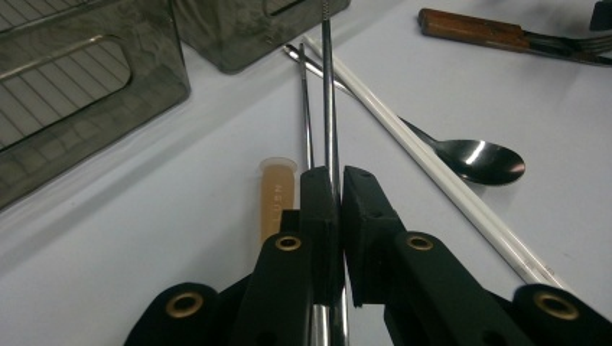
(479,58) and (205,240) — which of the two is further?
(479,58)

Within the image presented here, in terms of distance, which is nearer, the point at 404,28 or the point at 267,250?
the point at 267,250

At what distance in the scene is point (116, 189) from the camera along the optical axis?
170mm

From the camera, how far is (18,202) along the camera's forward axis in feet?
0.521

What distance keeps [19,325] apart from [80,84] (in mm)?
143

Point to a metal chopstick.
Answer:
(329, 94)

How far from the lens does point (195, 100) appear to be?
21.0 centimetres

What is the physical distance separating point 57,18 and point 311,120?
139 millimetres

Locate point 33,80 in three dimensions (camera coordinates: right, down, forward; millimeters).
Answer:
(-174, -59, 199)

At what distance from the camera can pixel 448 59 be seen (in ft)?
0.881

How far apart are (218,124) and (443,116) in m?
0.161

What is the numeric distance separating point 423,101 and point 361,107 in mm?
51

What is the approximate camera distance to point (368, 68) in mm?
249

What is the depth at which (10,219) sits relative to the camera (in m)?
0.155

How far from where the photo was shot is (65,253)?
15.0cm

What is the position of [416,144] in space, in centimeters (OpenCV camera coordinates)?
(7.5, -1.9, 21.2)

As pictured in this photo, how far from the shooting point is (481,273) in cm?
17.2

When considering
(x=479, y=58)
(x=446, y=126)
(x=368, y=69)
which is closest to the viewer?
(x=446, y=126)
